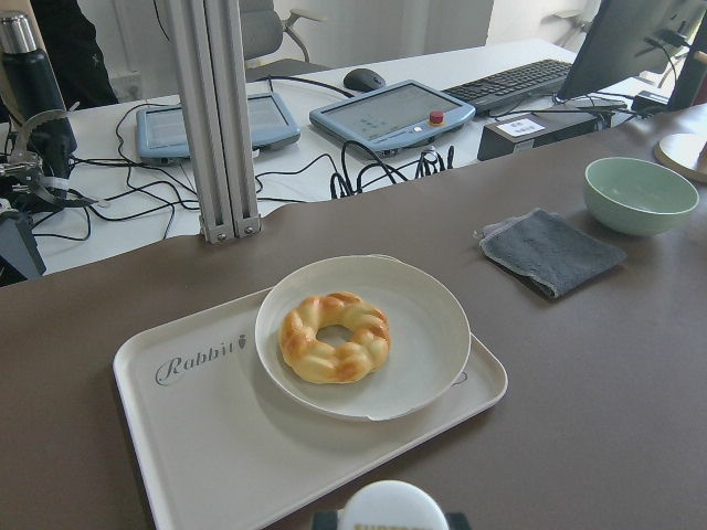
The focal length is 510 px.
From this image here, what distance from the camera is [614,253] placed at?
1.968 ft

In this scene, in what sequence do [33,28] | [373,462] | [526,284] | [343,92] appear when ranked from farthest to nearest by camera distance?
[343,92] → [33,28] → [526,284] → [373,462]

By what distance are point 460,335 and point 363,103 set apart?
29.90 inches

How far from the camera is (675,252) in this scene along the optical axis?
0.623 meters

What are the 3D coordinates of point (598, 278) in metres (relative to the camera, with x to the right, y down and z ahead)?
(0.276, 0.012, 0.581)

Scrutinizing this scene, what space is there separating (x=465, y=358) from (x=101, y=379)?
1.063ft

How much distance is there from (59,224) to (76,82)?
701 mm

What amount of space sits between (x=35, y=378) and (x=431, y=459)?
35.2 cm

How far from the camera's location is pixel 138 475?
0.391m

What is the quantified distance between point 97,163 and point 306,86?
527 mm

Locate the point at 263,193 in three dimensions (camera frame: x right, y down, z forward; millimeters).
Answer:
(-156, -128, 883)

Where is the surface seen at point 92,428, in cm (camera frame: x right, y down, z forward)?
(-21.4, 13.2, 42.0)

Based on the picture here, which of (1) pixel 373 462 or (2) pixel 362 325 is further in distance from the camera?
(2) pixel 362 325

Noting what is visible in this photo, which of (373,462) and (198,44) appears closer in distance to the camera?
(373,462)

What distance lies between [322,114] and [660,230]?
682mm

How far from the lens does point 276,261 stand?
587mm

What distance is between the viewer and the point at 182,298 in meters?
0.537

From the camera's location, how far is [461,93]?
1.191 meters

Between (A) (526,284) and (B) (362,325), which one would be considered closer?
(B) (362,325)

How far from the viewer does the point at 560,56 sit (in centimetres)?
146.2

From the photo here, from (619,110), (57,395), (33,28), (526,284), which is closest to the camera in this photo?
(57,395)

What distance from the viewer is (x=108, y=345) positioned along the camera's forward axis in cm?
48.8

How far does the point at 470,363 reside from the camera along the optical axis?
48.1cm
